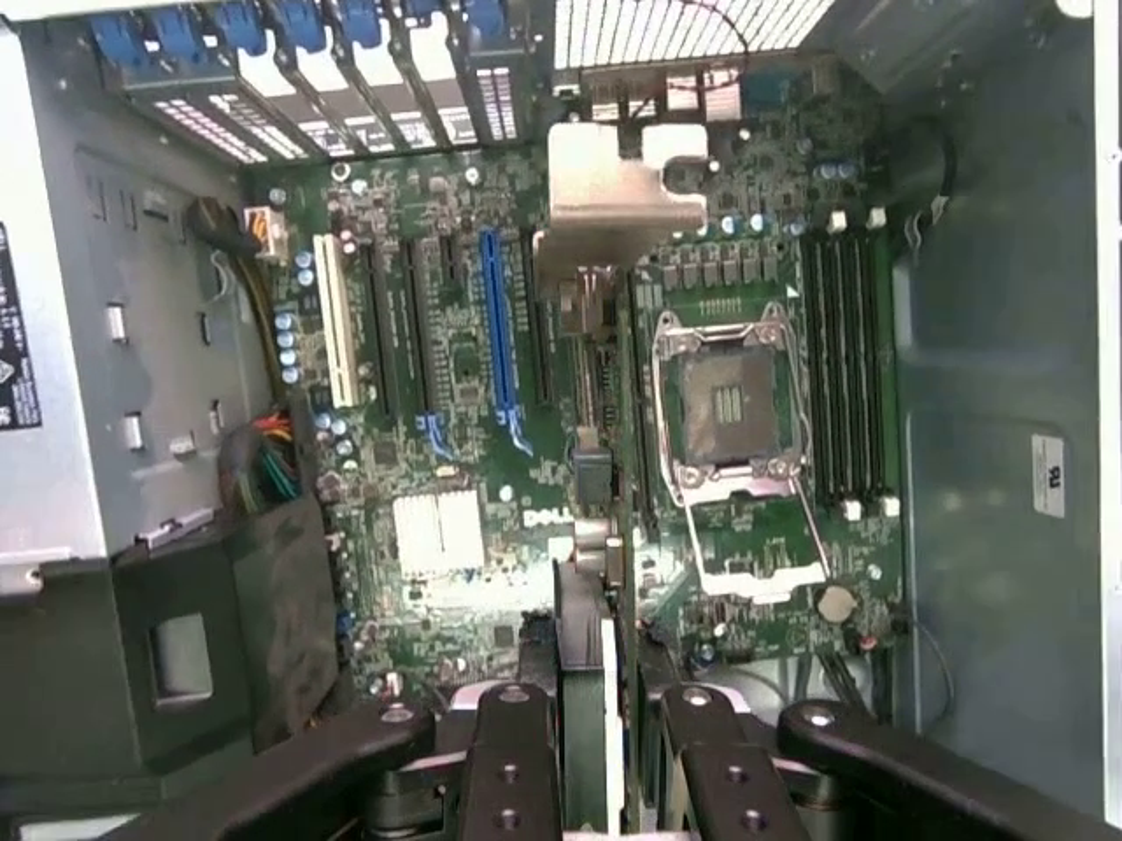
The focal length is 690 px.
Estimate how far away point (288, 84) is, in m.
0.257
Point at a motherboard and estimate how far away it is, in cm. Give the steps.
Position in the image: (442, 372)
Opposite edges: (317, 437), (891, 350)
Size in the image = √((891 − 317)² + (437 − 350)²) = 581 px
Actual size ≈ 30.3 cm
Depth = focal length × actual size ÷ size in the image = 690 × 30.3 ÷ 581 = 36.0 cm
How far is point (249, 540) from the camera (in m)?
0.269
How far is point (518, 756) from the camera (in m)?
0.088
